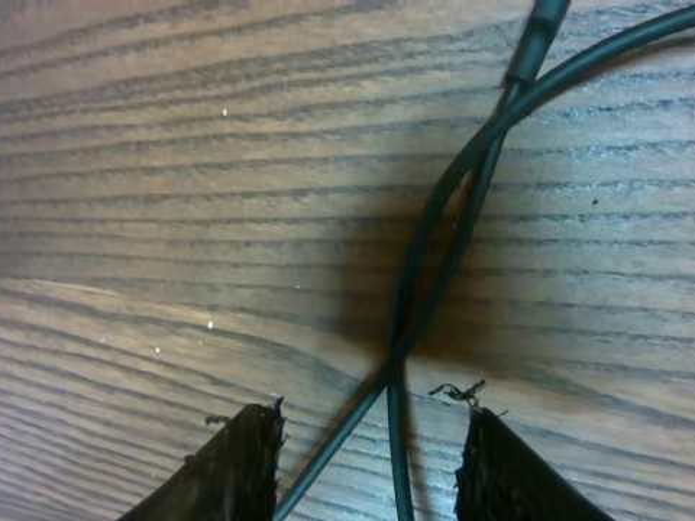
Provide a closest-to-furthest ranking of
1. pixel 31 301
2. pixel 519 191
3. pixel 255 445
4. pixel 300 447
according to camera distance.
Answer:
pixel 255 445 < pixel 519 191 < pixel 300 447 < pixel 31 301

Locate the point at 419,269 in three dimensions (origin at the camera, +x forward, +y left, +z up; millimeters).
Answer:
(116, -18, -2)

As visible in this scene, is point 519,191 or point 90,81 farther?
point 90,81

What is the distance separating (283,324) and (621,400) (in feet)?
0.281

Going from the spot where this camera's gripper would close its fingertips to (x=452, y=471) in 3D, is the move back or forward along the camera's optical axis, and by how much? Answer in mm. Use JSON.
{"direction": "forward", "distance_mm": 23}

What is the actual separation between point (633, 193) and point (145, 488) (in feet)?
0.515

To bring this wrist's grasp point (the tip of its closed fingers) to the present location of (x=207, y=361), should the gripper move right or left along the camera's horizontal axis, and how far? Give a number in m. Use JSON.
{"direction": "left", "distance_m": 0.045}

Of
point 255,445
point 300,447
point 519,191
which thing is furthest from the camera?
point 300,447

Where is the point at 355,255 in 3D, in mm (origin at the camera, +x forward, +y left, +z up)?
(120, -2, 1)

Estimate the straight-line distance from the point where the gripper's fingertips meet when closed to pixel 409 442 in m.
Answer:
0.030

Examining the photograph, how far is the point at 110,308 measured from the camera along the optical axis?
0.143 metres

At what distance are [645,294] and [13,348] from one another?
0.182 m

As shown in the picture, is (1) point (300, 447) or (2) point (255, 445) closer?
(2) point (255, 445)

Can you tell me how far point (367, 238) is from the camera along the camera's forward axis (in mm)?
119

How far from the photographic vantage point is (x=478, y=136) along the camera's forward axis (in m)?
0.108

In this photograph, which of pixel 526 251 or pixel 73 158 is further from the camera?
pixel 73 158

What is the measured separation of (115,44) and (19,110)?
3.8 cm

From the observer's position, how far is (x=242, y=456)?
71mm

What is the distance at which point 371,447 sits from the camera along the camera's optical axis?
4.87 inches

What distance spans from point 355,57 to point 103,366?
116 millimetres

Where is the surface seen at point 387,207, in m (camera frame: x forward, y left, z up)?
(0.117, -0.010, 0.013)

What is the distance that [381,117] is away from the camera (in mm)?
116

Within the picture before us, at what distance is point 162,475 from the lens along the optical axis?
14.3 centimetres

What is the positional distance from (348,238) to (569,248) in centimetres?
5.3

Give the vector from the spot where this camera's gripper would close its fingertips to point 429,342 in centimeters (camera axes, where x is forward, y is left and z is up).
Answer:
(2.2, -1.5, 1.4)

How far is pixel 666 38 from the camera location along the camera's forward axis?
3.80 inches

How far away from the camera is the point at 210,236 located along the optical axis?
0.432 feet
